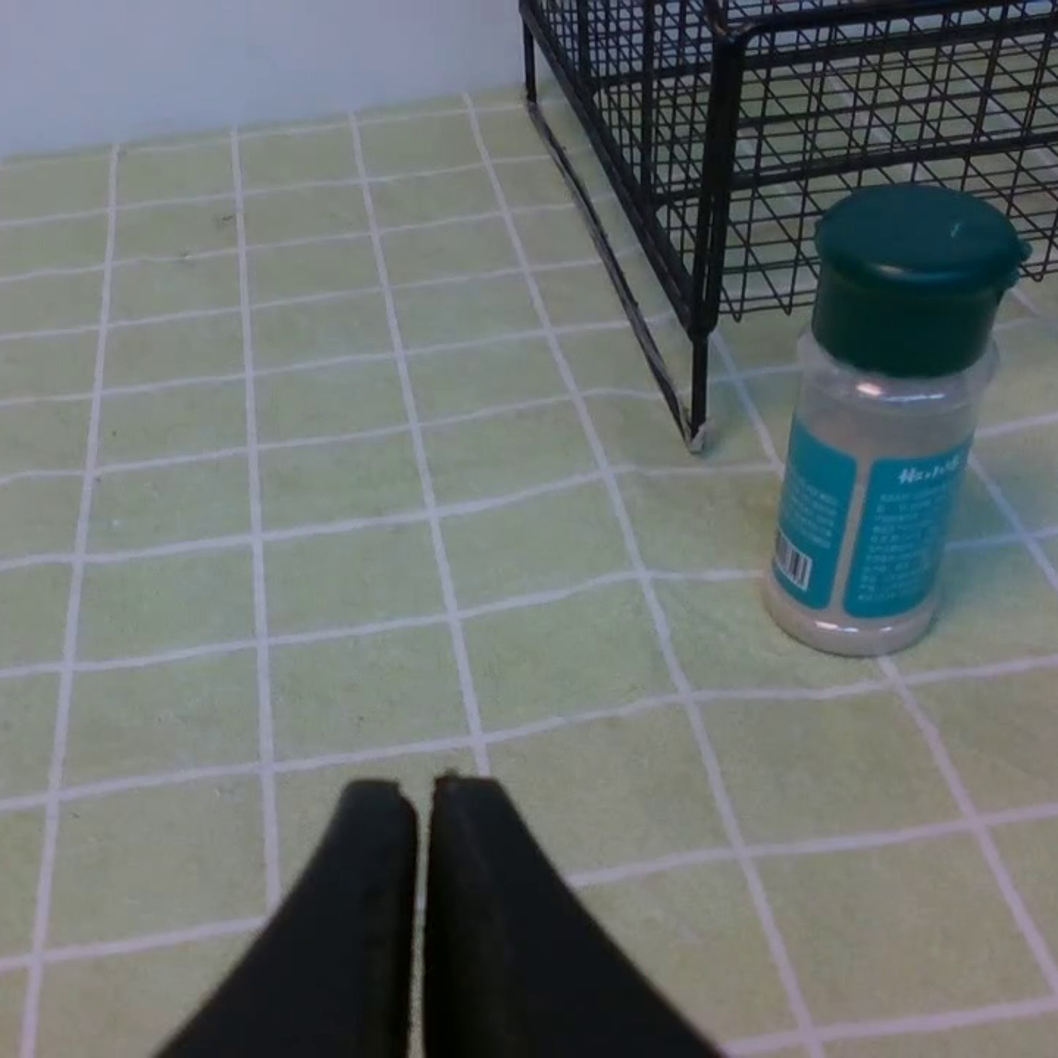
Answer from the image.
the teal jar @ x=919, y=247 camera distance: 24.8 cm.
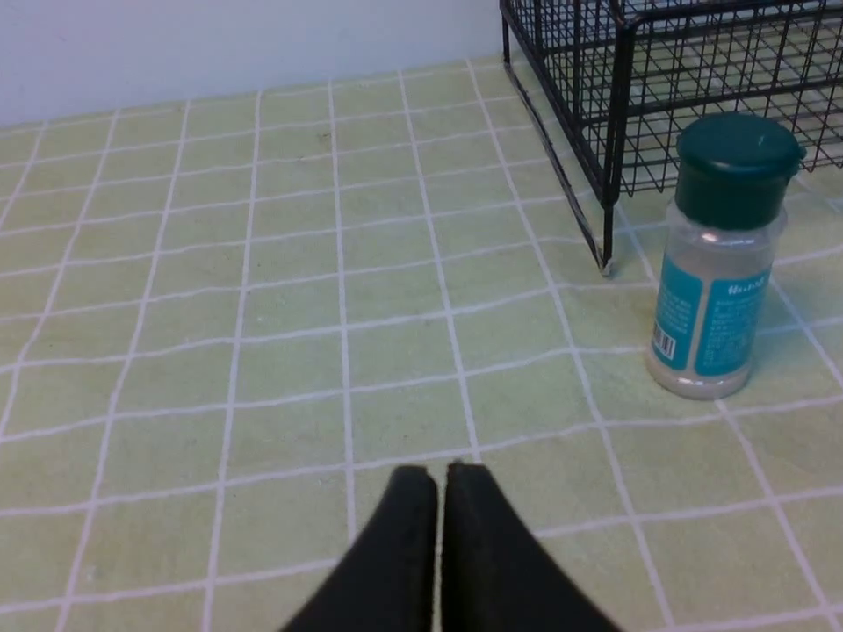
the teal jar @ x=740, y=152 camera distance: 24.8 cm.
